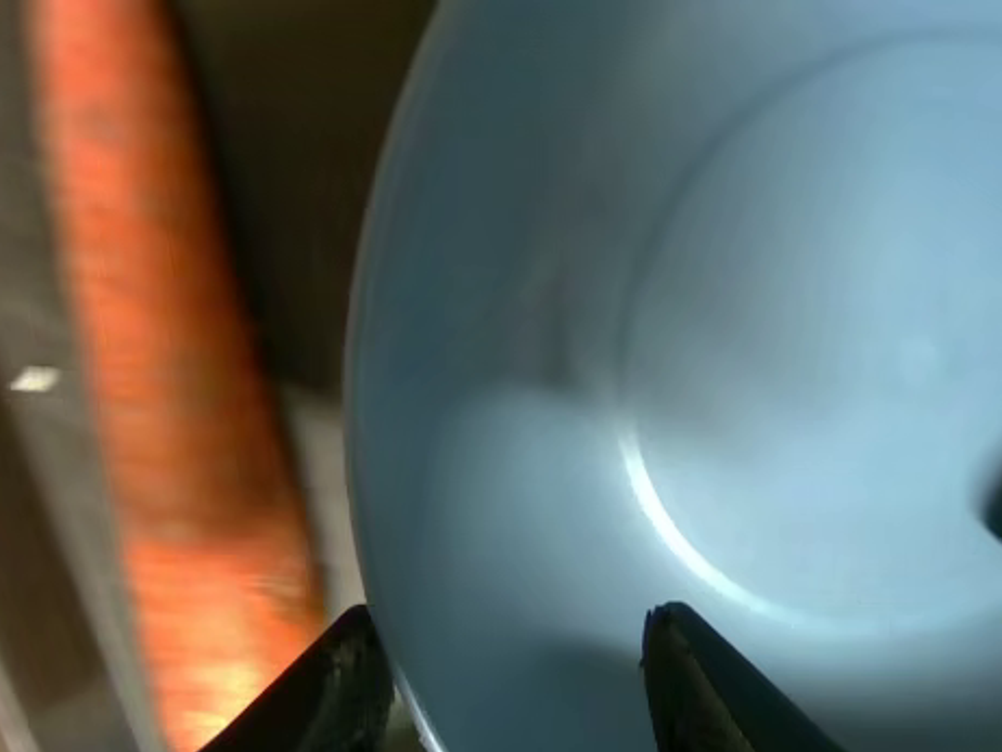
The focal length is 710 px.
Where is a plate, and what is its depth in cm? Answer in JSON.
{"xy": [786, 237], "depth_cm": 11.6}
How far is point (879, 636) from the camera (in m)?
0.140
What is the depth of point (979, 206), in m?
0.118
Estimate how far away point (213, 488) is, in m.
0.101
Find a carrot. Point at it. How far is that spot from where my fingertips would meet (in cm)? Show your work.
Where the fingertips would meet: at (512, 639), depth ≈ 9.5 cm
Carrot: at (202, 488), depth ≈ 10.1 cm
Ahead = object depth - fingertip depth = 10.1 - 9.5 = 0.6 cm
Right of the fingertips ≈ -4.5 cm
Down from the fingertips ≈ -2.0 cm
Distance = sqrt(ahead^2 + right^2 + down^2) = sqrt(0.6^2 + (-4.5)^2 + (-2.0)^2) = 5.0 cm
